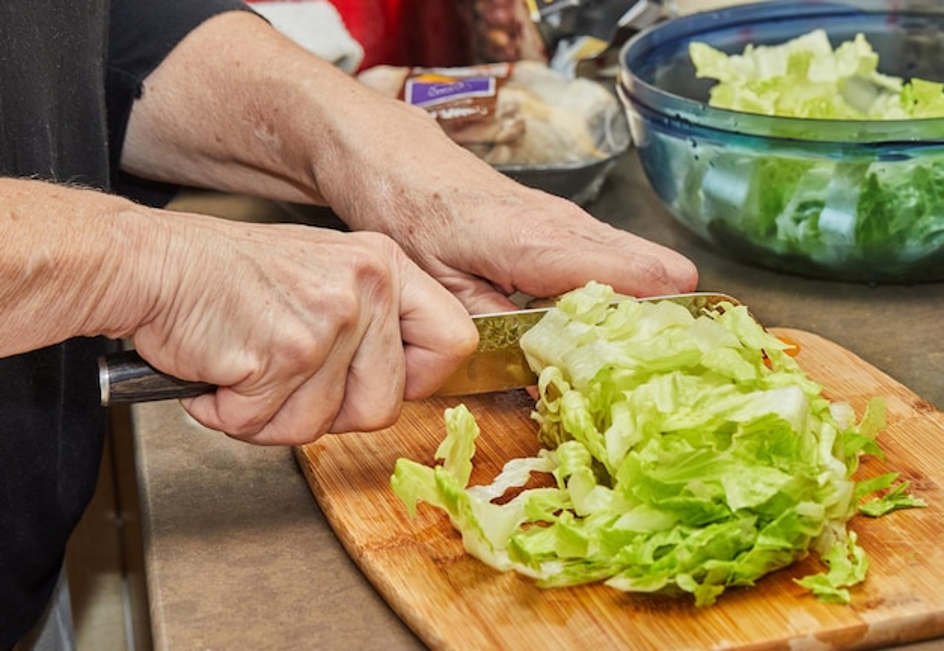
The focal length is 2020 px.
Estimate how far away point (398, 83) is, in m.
1.28
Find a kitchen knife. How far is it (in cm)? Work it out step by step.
Location: (465, 378)
Endpoints: (103, 388), (736, 302)
Apparent size = √((736 − 103)² + (388 − 302)²) = 639 px
Real size ≈ 30.3 cm
Distance from the camera = focal length × real size / apparent size = 2020 × 30.3 / 639 = 95.8 cm
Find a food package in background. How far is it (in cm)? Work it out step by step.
Location: (513, 112)
Endpoints: (359, 79), (625, 133)
Apparent size = √((625 − 359)² + (133 − 79)²) = 271 px
Real size ≈ 16.7 cm
Distance from the camera = focal length × real size / apparent size = 2020 × 16.7 / 271 = 124.5 cm
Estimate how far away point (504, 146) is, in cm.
122.4
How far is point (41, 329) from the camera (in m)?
0.86
